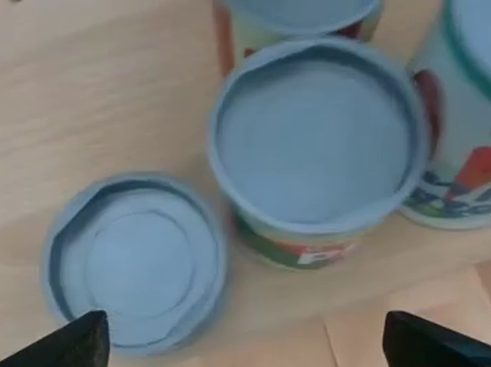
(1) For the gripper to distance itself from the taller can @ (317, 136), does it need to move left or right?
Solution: Left.
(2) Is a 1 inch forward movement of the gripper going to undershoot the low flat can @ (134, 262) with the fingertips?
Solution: Yes.
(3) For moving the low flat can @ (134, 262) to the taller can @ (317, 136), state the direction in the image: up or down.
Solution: Up.
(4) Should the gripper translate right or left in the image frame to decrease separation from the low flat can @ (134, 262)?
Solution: Left.
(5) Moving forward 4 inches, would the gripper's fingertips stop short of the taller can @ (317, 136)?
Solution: No.
